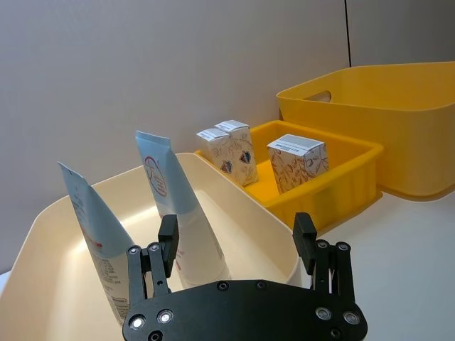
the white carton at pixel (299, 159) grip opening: 6.8 cm
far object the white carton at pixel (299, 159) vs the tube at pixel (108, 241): the white carton
